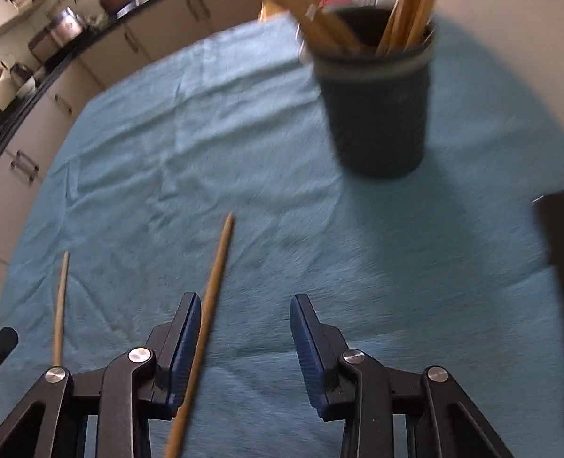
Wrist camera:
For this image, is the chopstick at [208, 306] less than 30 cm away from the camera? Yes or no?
yes
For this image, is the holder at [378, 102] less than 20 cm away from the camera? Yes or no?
yes
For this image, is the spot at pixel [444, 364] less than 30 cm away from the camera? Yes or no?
yes
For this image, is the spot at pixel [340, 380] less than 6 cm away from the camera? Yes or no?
no
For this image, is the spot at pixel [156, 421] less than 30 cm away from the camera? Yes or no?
yes
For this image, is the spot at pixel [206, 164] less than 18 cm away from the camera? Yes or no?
no
